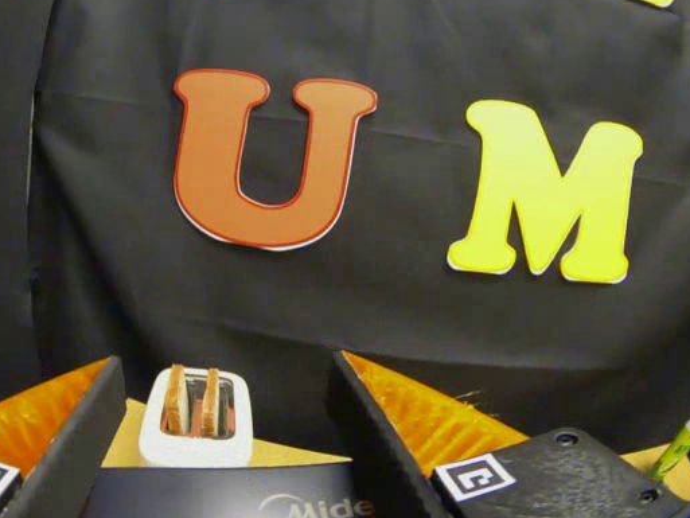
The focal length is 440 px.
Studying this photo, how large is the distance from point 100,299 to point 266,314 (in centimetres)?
31.4

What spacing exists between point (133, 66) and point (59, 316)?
0.556 m

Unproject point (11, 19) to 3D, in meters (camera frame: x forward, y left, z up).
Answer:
(0.441, 0.541, 0.443)

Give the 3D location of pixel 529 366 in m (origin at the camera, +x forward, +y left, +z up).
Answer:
(0.691, -0.333, -0.223)

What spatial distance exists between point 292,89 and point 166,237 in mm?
344

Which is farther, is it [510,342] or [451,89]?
[510,342]

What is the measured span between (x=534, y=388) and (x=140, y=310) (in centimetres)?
71.9

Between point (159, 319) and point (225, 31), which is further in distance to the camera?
point (159, 319)

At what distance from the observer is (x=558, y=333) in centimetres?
68.0

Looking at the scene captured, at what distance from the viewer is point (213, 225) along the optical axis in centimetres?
65.7

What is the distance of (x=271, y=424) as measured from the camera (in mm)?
735

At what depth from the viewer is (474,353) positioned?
2.266ft

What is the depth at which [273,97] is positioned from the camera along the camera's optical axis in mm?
620

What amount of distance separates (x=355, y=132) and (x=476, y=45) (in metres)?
0.272

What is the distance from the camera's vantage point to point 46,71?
54.7cm

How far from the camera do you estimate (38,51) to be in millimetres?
515

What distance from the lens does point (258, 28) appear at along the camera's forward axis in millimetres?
594

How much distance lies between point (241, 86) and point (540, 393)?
80.3 cm

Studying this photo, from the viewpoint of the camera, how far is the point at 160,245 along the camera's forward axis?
2.164 ft

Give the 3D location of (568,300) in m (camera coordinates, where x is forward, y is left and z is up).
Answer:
(0.672, -0.392, -0.096)
